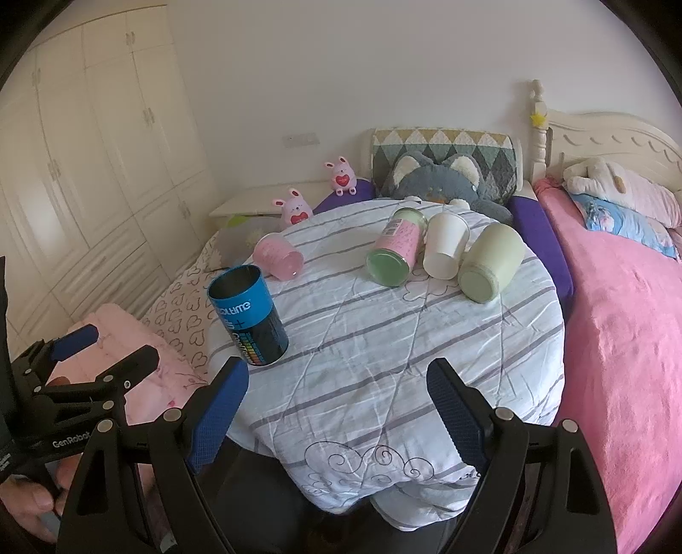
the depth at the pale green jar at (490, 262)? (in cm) 28.0 cm
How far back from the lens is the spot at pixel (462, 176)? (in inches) 33.7 in
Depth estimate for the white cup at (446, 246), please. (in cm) 33.0 cm
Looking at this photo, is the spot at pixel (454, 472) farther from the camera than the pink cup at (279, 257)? nope
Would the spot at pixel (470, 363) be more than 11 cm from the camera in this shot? yep
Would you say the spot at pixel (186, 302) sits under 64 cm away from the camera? nope
